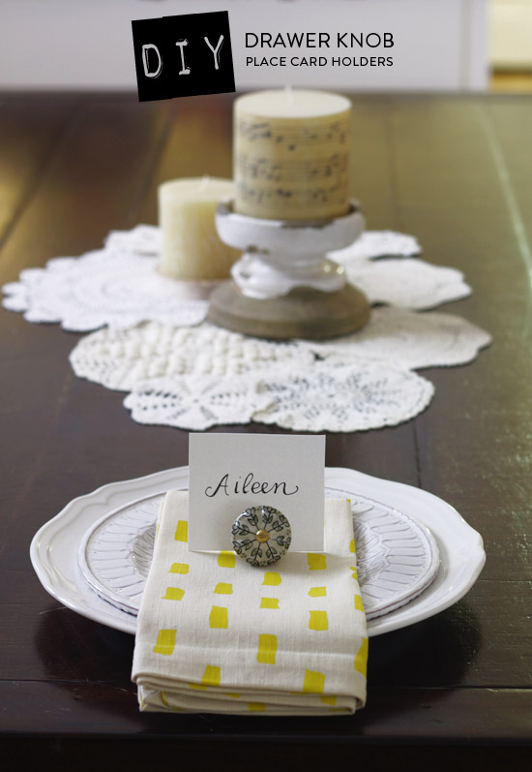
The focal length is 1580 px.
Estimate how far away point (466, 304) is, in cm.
154.6
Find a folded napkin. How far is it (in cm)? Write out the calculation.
Position in the image: (251, 627)
Edges: (139, 623), (366, 631)
Apparent size = √((366 - 139)² + (631 - 623)²) = 227 px
True size ≈ 13.2 cm
Distance from the camera = focal length × true size / apparent size = 1580 × 13.2 / 227 = 91.9 cm
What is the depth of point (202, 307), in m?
1.545
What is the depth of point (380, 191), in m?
1.901
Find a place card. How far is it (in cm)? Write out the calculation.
Position in the image: (255, 484)
Edges: (189, 489), (324, 481)
Apparent size = √((324 - 189)² + (489 - 481)²) = 135 px
True size ≈ 8.4 cm
Distance from the camera = focal length × true size / apparent size = 1580 × 8.4 / 135 = 98.3 cm
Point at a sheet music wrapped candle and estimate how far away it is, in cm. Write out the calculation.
Position in the image: (292, 154)
Edges: (291, 90), (292, 220)
Apparent size = √((292 - 291)² + (220 - 90)²) = 130 px
True size ≈ 11.4 cm
Distance from the camera = focal length × true size / apparent size = 1580 × 11.4 / 130 = 138.6 cm
